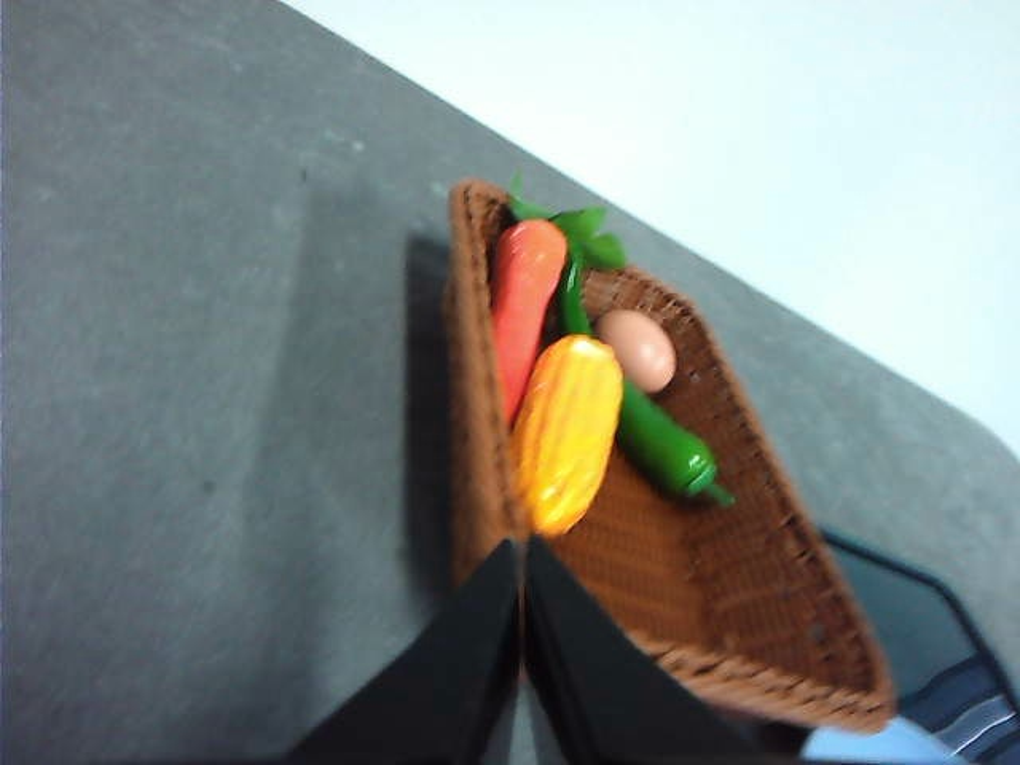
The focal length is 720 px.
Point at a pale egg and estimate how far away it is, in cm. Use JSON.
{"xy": [639, 348], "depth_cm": 44.8}
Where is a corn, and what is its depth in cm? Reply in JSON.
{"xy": [564, 429], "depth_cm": 30.5}
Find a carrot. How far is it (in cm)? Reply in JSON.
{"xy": [525, 303], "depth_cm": 36.9}
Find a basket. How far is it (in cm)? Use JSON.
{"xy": [748, 572], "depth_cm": 35.5}
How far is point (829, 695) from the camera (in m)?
0.271
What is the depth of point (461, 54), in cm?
69.2
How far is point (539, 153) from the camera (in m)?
0.762
